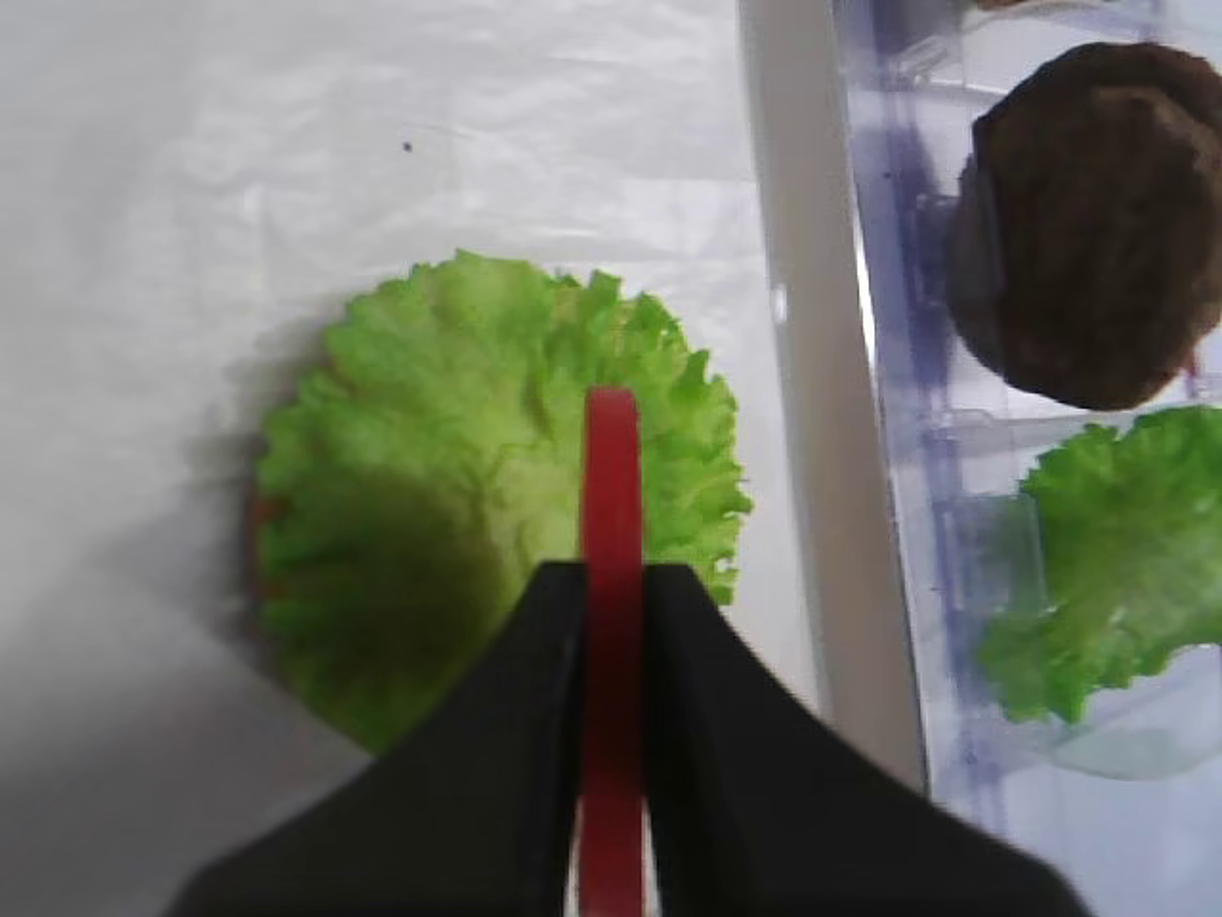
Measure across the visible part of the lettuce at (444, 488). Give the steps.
Physical size: about 11.0 cm
Edge pixels: (259, 568), (709, 376)
Size in the image = sqrt((709 - 259)^2 + (568 - 376)^2) = 489 px
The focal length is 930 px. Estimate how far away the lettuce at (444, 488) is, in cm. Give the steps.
Distance = focal length * physical size / size in the image = 930 * 11.0 / 489 = 20.9 cm
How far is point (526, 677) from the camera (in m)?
0.087
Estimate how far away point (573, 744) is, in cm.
9.7
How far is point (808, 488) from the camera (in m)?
0.276
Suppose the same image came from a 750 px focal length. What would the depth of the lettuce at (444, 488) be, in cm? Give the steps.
Distance = focal length * physical size / size in the image = 750 * 11.0 / 489 = 16.9 cm
